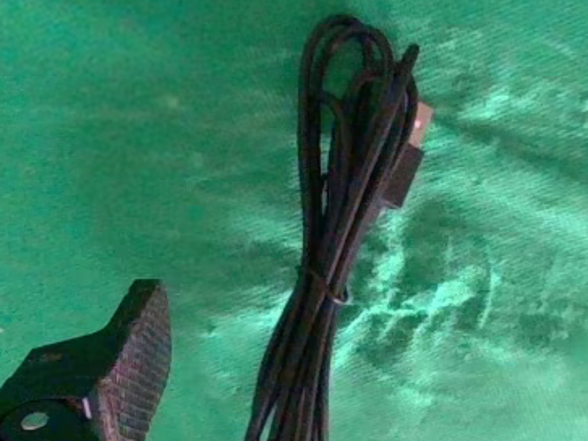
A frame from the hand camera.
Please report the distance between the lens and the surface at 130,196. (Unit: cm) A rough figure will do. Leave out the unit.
19

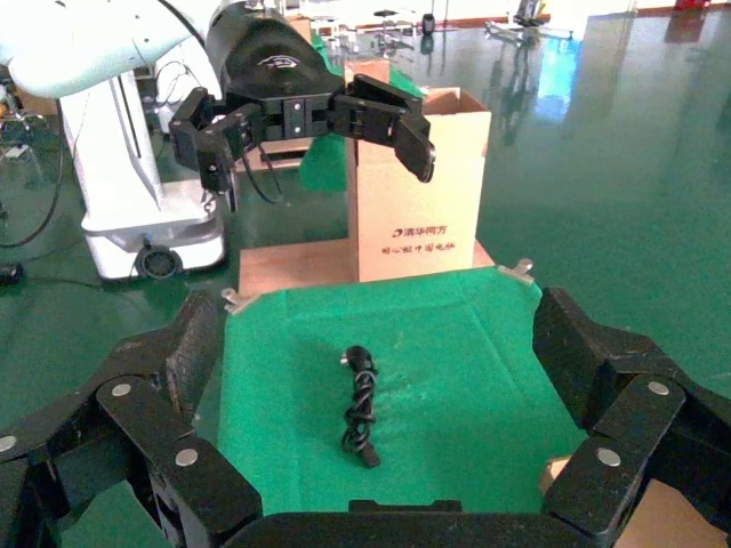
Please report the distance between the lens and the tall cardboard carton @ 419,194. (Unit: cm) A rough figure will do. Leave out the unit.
156

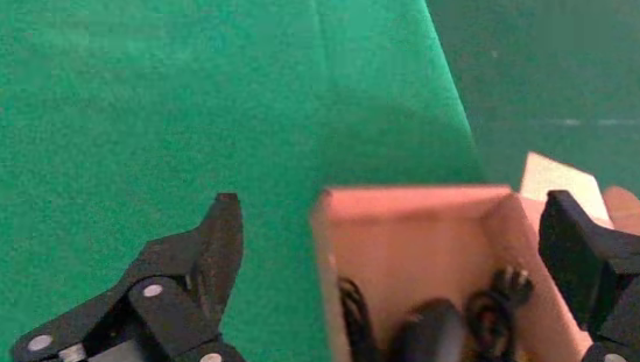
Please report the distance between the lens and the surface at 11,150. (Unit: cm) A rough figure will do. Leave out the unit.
40

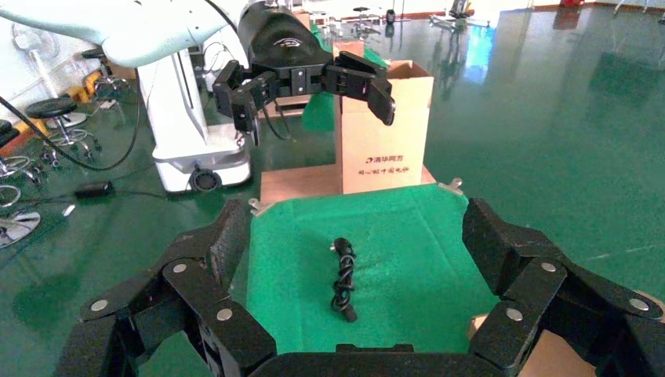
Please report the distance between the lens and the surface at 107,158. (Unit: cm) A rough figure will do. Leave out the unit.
281

